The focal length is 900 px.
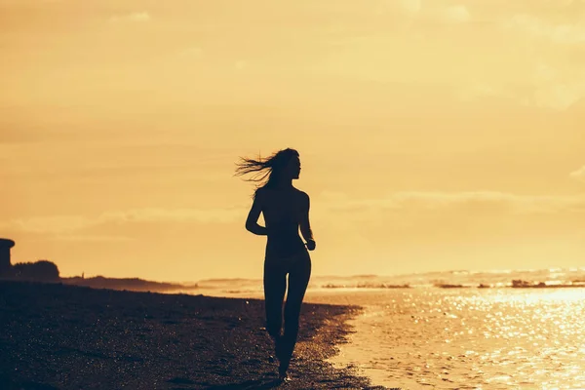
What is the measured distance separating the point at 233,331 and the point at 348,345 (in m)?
2.69

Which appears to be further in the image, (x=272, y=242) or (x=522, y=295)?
(x=522, y=295)

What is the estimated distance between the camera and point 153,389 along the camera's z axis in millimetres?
10977

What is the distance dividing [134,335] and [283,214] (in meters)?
5.45

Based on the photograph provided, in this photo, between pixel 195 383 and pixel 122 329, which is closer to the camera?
pixel 195 383

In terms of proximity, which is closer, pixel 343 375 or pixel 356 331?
pixel 343 375

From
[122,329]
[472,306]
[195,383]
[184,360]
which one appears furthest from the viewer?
[472,306]

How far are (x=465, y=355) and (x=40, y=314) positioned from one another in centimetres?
826

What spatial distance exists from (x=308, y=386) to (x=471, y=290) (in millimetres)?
53555

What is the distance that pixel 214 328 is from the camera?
20141mm

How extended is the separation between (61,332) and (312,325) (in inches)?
405

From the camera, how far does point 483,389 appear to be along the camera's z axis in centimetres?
1197

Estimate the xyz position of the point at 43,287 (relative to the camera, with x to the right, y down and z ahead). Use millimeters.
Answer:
(-6936, 2565, 24953)

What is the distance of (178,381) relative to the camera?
464 inches

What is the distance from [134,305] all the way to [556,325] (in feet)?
37.4

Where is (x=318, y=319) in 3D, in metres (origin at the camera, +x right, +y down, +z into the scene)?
(0.78, 3.77, 27.19)

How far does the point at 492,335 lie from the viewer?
2098cm

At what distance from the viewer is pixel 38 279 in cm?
4350

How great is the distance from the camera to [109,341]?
14953 millimetres

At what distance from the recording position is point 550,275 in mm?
78312

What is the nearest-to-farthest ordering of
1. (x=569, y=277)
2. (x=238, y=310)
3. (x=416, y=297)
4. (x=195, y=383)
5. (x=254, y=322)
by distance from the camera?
(x=195, y=383) → (x=254, y=322) → (x=238, y=310) → (x=416, y=297) → (x=569, y=277)

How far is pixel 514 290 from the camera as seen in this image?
62.7m

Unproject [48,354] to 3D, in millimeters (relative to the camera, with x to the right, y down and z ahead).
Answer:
(-3505, 2287, 12859)
